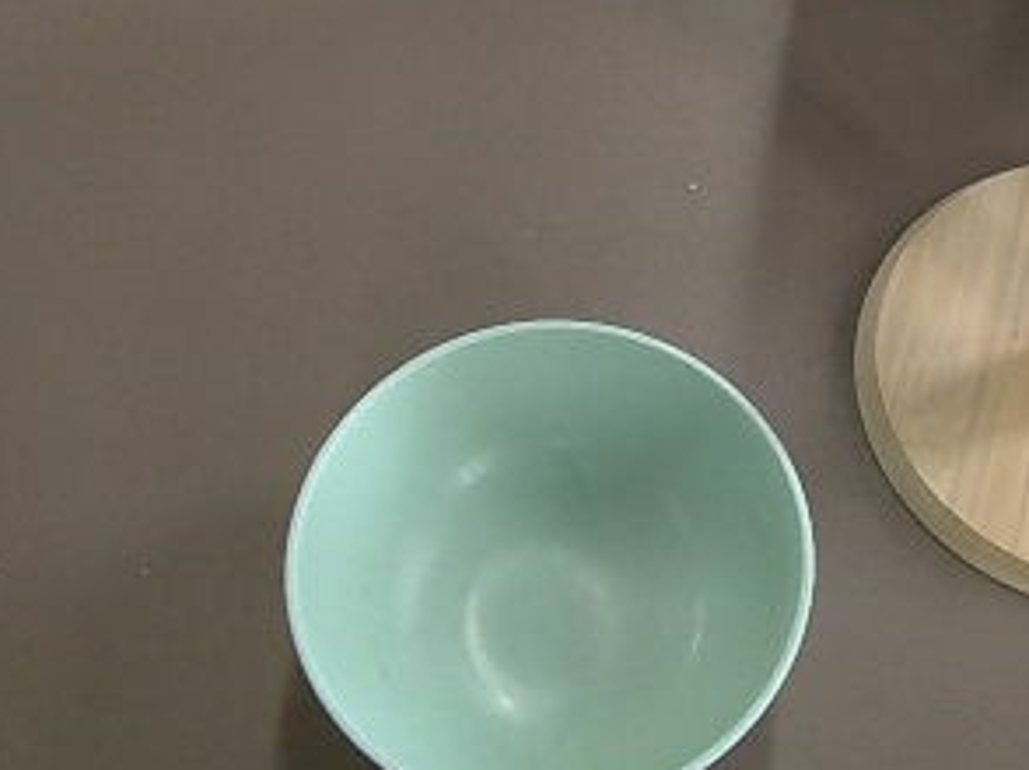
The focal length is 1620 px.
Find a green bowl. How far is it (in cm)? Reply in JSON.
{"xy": [551, 533], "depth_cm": 45.9}
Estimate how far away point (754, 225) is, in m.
0.522
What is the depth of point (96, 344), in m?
0.493
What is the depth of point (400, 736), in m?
0.404
